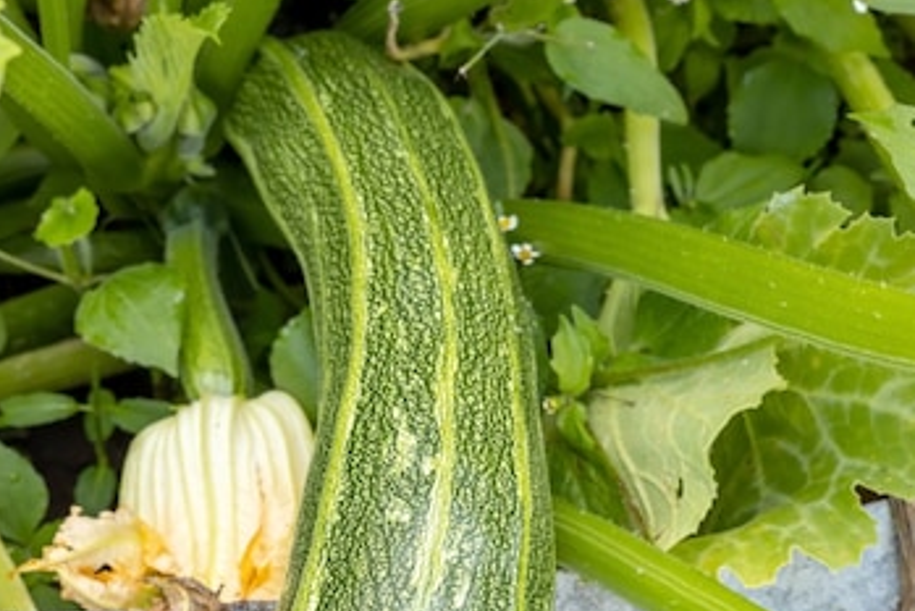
The camera sees the green leaf near column 677, row 433 at a depth of 98.0cm.
From the viewpoint of this photo, the spot at pixel column 682, row 441 is 97.8cm away.
The z-distance from the camera to the striped green zucchini near column 389, row 570 is 91.9cm.
The z-distance from the camera to the spot at pixel column 242, row 69 is 105.2cm.
The vector from the green leaf near column 677, row 433 to the spot at pixel column 399, row 599 has a length of 12.6cm.
Taking depth into account, the spot at pixel column 211, row 329 and the striped green zucchini near column 389, row 570 are 15.5cm apart.
